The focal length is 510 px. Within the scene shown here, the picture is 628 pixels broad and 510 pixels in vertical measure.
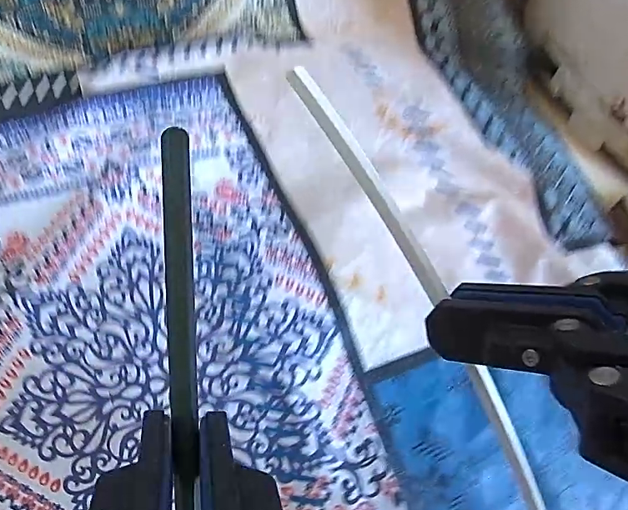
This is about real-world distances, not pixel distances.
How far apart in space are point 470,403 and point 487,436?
0.71 inches

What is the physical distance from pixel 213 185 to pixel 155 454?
176 millimetres

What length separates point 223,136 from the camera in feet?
0.890

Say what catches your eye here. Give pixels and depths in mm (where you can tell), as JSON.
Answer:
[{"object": "white chopstick", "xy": [381, 204]}, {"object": "black chopstick", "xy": [178, 279], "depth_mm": 123}]

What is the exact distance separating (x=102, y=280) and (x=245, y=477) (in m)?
0.148

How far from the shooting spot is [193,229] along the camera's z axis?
23.8 centimetres

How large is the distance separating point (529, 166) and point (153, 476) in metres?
0.327

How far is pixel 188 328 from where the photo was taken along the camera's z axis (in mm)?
121

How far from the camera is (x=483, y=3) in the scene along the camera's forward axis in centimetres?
35.9

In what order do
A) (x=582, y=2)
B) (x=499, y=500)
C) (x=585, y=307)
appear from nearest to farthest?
(x=585, y=307) → (x=499, y=500) → (x=582, y=2)

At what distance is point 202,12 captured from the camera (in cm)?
32.2

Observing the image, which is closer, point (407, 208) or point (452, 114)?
point (407, 208)

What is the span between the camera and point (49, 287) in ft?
0.661

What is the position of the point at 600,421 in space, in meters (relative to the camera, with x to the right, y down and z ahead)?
(0.058, 0.030, 0.086)

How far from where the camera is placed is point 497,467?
221mm

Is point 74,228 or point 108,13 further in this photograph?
point 108,13

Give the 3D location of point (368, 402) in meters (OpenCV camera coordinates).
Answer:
(0.025, 0.063, 0.219)

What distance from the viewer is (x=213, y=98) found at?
285 millimetres
